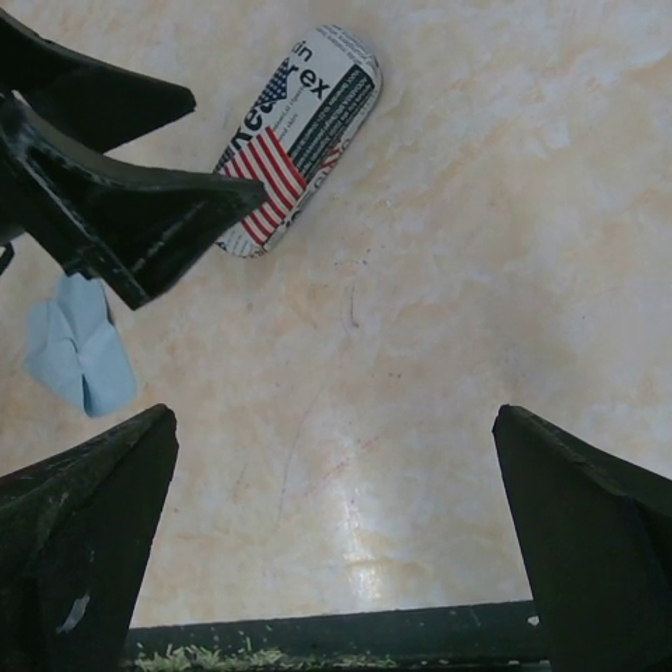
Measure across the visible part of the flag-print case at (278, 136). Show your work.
Actual span ~ 6.4 cm
Endpoints: (247, 115), (330, 171)
Span in the image = sqrt((330 - 247)**2 + (171 - 115)**2) = 100 px
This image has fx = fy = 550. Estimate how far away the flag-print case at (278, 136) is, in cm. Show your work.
Distance from the camera = focal length * actual span / span in the image = 550 * 6.4 / 100 = 35.2 cm
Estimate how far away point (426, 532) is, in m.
0.330
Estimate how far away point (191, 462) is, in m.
0.420
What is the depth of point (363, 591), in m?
0.348
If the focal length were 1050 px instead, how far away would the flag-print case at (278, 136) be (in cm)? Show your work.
Distance from the camera = focal length * actual span / span in the image = 1050 * 6.4 / 100 = 67.2 cm
